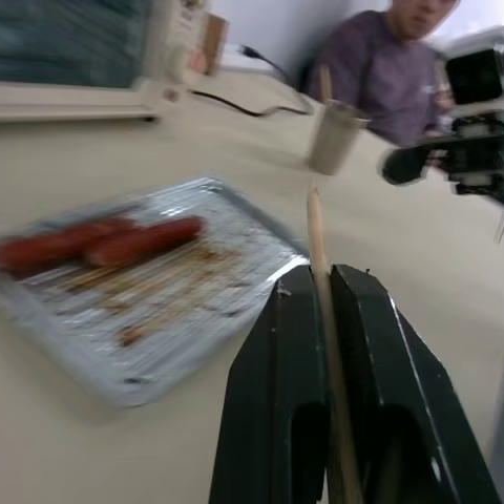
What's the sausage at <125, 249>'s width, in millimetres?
19 millimetres
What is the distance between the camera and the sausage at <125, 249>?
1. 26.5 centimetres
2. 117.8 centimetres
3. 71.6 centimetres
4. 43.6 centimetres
1
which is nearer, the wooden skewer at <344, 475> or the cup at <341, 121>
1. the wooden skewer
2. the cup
1
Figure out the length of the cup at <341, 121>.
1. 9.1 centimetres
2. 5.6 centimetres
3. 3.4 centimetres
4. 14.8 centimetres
1
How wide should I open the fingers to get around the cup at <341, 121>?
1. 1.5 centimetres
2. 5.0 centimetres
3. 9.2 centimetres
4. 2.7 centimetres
2
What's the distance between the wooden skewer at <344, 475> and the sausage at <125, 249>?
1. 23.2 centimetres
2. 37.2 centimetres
1
